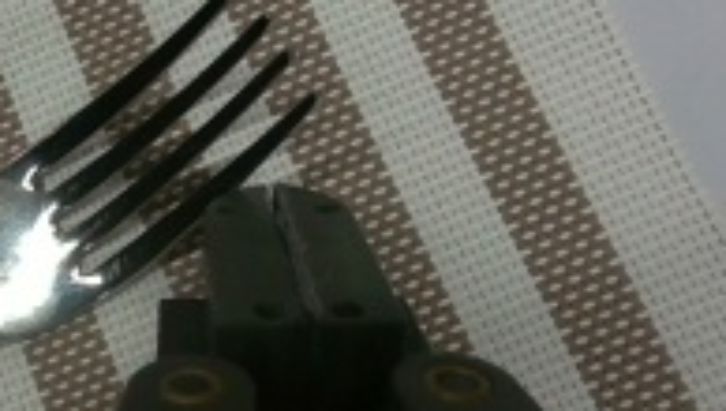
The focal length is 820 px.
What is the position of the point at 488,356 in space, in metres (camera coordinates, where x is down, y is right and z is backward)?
(0.020, 0.016, -0.114)

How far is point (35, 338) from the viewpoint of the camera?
0.108 metres

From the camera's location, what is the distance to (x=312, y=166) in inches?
4.56

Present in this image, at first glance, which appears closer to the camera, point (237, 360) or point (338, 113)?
point (237, 360)

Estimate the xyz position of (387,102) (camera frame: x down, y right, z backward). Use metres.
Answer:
(-0.015, 0.003, -0.118)

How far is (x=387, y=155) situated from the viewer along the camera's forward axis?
0.384ft

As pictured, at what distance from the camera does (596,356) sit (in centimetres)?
11.6

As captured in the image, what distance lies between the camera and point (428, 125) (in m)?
0.118

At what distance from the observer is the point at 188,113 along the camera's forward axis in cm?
11.5

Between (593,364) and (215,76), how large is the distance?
65 millimetres

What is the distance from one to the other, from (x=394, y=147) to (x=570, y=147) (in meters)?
0.024

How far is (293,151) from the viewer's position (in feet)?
0.381

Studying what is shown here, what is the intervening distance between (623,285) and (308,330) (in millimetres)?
59

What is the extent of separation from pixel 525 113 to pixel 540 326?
0.097 feet

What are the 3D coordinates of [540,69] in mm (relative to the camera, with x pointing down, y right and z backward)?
(-19, 24, -122)

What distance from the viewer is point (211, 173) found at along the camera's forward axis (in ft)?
0.374

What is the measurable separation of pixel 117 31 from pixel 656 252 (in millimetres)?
81

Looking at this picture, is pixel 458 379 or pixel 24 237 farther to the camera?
pixel 24 237

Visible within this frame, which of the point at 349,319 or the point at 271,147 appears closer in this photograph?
the point at 349,319

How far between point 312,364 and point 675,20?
0.081 metres

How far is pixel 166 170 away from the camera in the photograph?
4.43 inches
